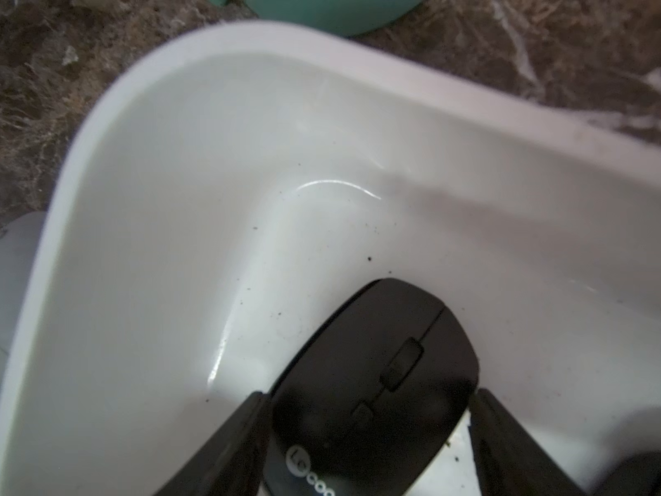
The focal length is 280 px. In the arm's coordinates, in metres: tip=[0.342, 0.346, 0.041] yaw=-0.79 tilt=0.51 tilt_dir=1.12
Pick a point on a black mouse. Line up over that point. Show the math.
Black mouse: pixel (380, 364)
Spot straight below the gripper: (367, 407)
Offset right in the image: about 0.005 m
Offset up in the image: about 0.015 m
Image right, in the arm's axes = (cos(yaw), sin(yaw)) = (cos(-0.79), sin(-0.79)) = (0.704, -0.710)
Image up, in the arm's axes = (-sin(yaw), cos(yaw)) = (0.710, 0.704)
Move = offset right * image right + offset up * image up = 0.005 * (0.704, -0.710) + 0.015 * (0.710, 0.704) = (0.014, 0.007) m
Goal = tip + move = (0.342, 0.346) + (0.014, 0.007) = (0.356, 0.353) m
Length of the move = sqrt(0.014^2 + 0.007^2) = 0.016 m
Lined up before moving (within 0.02 m)? 0.016 < 0.02, so yes
